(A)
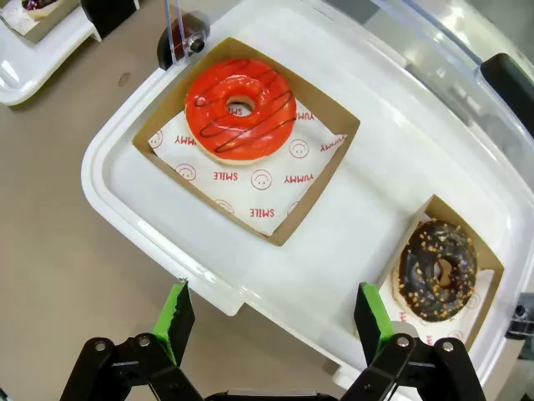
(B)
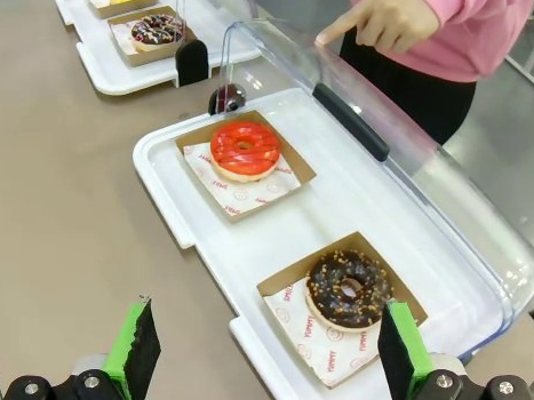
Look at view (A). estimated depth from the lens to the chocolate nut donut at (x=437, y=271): 241 mm
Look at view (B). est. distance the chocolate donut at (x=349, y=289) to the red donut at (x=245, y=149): 218 mm
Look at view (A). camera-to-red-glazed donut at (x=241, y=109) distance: 246 mm
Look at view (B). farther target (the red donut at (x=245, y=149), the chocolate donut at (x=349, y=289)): the red donut
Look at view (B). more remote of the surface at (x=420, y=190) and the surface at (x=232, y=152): the surface at (x=232, y=152)
